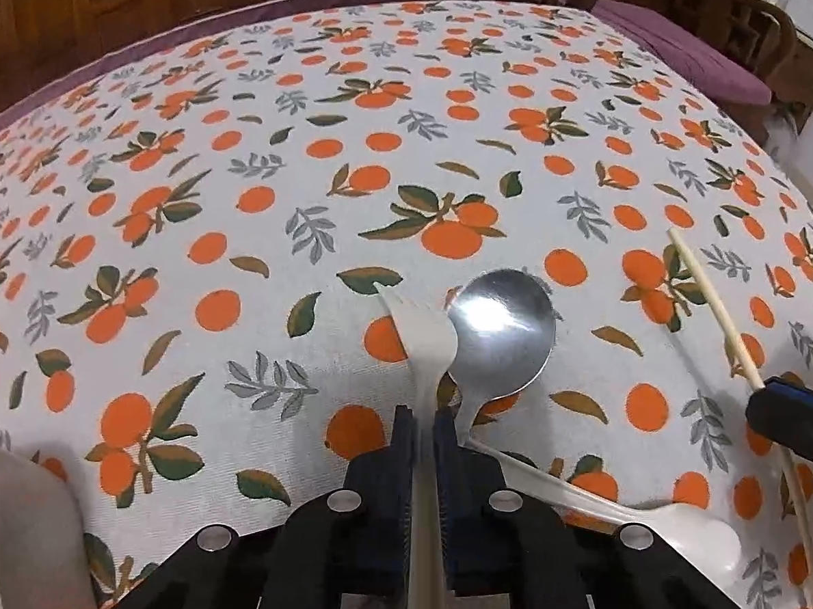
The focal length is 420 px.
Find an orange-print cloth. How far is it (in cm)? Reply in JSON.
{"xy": [357, 124], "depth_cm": 24.5}
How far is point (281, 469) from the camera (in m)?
0.135
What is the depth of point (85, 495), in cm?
11.9
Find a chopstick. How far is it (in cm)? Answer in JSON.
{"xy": [709, 294], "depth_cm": 13.8}
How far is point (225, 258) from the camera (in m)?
0.184
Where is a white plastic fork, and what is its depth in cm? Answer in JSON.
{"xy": [425, 342], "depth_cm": 16.4}
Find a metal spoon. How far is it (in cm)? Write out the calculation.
Pixel: (504, 332)
Endpoints: (456, 355), (551, 353)
Apparent size = sqrt((551 - 456)^2 + (355 - 353)^2) = 95 px
Real size ≈ 3.7 cm
Distance = focal length * real size / apparent size = 420 * 3.7 / 95 = 16.4 cm
